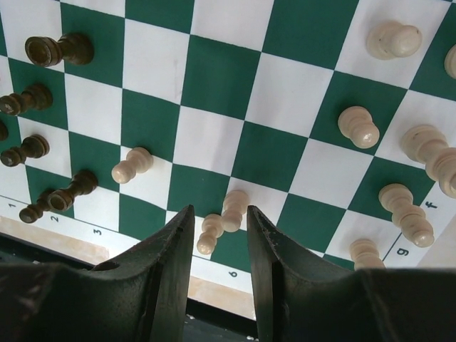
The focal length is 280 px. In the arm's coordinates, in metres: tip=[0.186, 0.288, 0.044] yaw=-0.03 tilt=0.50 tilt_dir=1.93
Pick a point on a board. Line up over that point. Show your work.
Board: pixel (233, 89)
Going straight down, the gripper lands at: (231, 185)
Offset right in the picture ≈ 0.000 m
Offset up in the picture ≈ 0.059 m
Picture right, in the arm's axes = (cos(yaw), sin(yaw)) = (cos(-0.03), sin(-0.03)) = (1.000, -0.030)
Picture up, in the arm's axes = (-sin(yaw), cos(yaw)) = (0.030, 1.000)
Move = offset right × picture right + offset up × picture up = 0.000 × (1.000, -0.030) + 0.059 × (0.030, 1.000) = (0.002, 0.059) m
New position = tip + move = (0.186, 0.288) + (0.002, 0.059) = (0.188, 0.347) m
Length of the move = √(0.002² + 0.059²) = 0.059 m
Lined up before moving (within 0.02 m)? 0.059 ≥ 0.02, so no
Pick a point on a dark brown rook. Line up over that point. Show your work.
Dark brown rook: pixel (32, 211)
Going straight down, the gripper lands at: (231, 185)
Offset right in the picture ≈ -0.134 m
Offset up in the picture ≈ -0.024 m
Picture right, in the arm's axes = (cos(yaw), sin(yaw)) = (cos(-0.03), sin(-0.03)) = (1.000, -0.030)
Picture up, in the arm's axes = (-sin(yaw), cos(yaw)) = (0.030, 1.000)
Move = offset right × picture right + offset up × picture up = -0.134 × (1.000, -0.030) + (-0.024) × (0.030, 1.000) = (-0.135, -0.020) m
New position = tip + move = (0.186, 0.288) + (-0.135, -0.020) = (0.051, 0.268) m
Length of the move = √((-0.135)² + (-0.020)²) = 0.136 m
Lined up before moving (within 0.02 m)? 0.136 ≥ 0.02, so no
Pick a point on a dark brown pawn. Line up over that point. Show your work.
Dark brown pawn: pixel (84, 182)
Going straight down, the gripper lands at: (231, 185)
Offset right in the picture ≈ -0.099 m
Offset up in the picture ≈ -0.004 m
Picture right, in the arm's axes = (cos(yaw), sin(yaw)) = (cos(-0.03), sin(-0.03)) = (1.000, -0.030)
Picture up, in the arm's axes = (-sin(yaw), cos(yaw)) = (0.030, 1.000)
Move = offset right × picture right + offset up × picture up = -0.099 × (1.000, -0.030) + (-0.004) × (0.030, 1.000) = (-0.099, -0.001) m
New position = tip + move = (0.186, 0.288) + (-0.099, -0.001) = (0.087, 0.287) m
Length of the move = √((-0.099)² + (-0.001)²) = 0.099 m
Lined up before moving (within 0.02 m)? 0.099 ≥ 0.02, so no
